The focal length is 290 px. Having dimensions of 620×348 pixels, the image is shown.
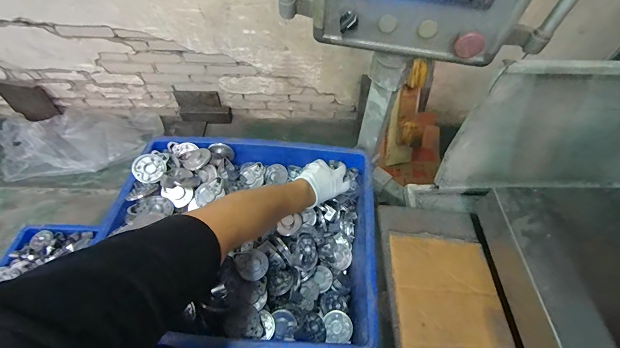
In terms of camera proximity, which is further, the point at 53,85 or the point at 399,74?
the point at 53,85

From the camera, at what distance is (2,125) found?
1.49 metres

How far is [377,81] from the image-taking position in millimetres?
571

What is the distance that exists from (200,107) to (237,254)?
1.23m

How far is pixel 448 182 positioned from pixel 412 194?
0.08 m

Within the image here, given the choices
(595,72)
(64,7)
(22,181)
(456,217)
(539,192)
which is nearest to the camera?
(595,72)

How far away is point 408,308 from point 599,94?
413 mm

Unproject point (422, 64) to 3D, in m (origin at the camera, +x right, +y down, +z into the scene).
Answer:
(0.477, -0.465, 1.222)

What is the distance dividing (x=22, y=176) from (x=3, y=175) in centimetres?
7.9

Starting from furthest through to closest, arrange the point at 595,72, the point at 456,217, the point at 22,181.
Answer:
the point at 22,181 > the point at 456,217 > the point at 595,72

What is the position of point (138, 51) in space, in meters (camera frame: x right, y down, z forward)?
(-0.779, -0.559, 1.314)

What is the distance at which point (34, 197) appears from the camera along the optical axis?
1367mm

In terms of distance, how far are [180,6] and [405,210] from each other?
1.19 m

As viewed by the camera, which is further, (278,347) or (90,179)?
(90,179)

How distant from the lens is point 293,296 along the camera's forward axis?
2.134 feet

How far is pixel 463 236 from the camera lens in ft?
1.72

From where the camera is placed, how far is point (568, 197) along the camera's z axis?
1.478 ft

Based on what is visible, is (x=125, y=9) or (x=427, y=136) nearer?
(x=125, y=9)

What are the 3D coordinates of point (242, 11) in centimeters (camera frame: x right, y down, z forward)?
(-27.5, -65.9, 117.5)

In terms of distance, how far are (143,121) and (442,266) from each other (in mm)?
1715

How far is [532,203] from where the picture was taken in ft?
1.49

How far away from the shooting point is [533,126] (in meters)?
0.47

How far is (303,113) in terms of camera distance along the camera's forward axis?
166.7cm
